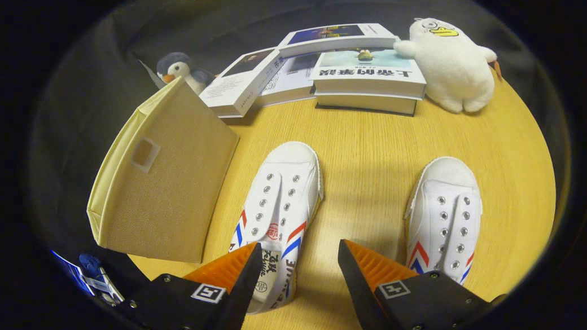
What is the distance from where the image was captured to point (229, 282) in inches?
3.09

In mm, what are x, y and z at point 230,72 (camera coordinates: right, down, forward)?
(-162, -271, 399)

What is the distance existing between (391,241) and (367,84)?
22.6 cm

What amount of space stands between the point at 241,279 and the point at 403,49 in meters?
0.367

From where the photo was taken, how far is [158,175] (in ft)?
0.581

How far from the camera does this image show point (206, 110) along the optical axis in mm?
248

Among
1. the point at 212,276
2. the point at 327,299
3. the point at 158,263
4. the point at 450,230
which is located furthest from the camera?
the point at 158,263

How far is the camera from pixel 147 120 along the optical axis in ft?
0.511

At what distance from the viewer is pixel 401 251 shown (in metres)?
0.155

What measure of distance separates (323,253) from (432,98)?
1.022 ft

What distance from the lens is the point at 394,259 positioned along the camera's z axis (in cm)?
15.3

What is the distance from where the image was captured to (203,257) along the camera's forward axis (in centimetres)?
23.1

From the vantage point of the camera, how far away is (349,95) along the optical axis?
242mm

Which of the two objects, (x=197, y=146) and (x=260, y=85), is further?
(x=260, y=85)

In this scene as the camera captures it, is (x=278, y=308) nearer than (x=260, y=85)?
Yes

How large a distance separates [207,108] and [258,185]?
0.539ft

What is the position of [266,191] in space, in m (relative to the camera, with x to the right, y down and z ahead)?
(-0.029, 0.032, 0.195)

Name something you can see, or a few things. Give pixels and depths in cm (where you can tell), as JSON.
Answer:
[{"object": "round wooden table", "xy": [372, 147], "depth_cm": 23.7}, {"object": "white plush duck", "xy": [451, 65]}, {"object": "beige fabric storage box", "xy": [166, 181], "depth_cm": 19.0}, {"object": "small penguin plush", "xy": [178, 71], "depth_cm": 33.3}]
